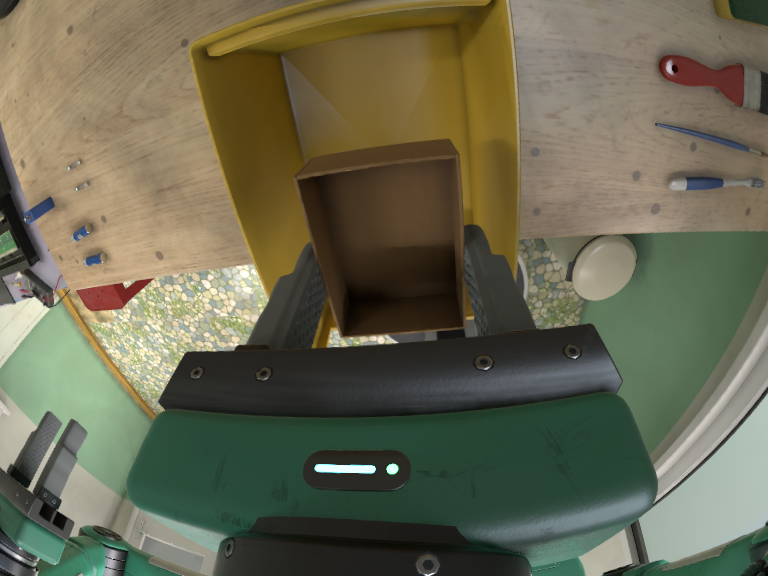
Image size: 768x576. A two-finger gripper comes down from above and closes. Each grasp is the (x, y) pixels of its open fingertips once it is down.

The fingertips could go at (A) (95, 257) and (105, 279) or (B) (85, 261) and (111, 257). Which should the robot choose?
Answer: B

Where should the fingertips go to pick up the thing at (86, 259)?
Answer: [[91, 246], [101, 268]]

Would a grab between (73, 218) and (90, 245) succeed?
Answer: Yes

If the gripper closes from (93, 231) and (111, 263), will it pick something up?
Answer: No

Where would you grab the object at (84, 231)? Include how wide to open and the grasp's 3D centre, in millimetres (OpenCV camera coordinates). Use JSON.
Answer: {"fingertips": [[77, 220], [89, 242]], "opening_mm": 35, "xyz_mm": [-406, -77, 339]}

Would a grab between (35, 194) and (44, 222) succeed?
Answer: Yes

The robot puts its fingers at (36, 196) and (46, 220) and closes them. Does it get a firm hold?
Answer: Yes

